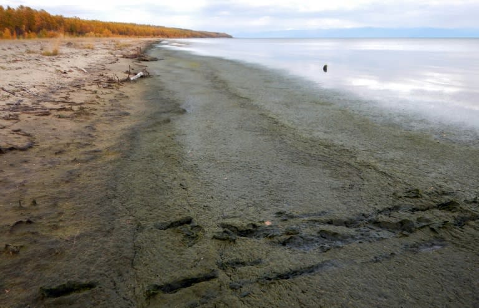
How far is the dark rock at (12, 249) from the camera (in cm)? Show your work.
Edges: (2, 248), (20, 250)
Physical size ≈ 10.6 cm
Size in the image = √((20 − 2)² + (250 − 248)²) = 18 px
Focal length ≈ 290 px
Distance from the camera = focal length × physical size / size in the image = 290 × 10.6 / 18 = 170.8 cm
